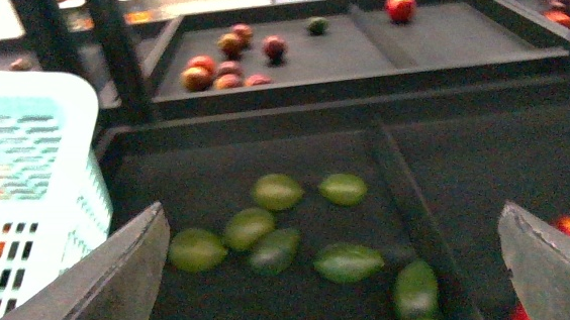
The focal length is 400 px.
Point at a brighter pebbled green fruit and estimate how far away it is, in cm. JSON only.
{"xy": [343, 262], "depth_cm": 56.5}
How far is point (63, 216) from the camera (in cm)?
27.2
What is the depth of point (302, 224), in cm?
67.1
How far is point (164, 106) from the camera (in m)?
0.94
